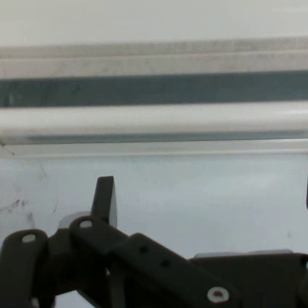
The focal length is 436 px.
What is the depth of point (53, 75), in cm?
34.4
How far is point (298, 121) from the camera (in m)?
0.324
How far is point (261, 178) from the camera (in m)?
0.603
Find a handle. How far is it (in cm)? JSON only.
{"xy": [139, 115], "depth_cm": 31.7}
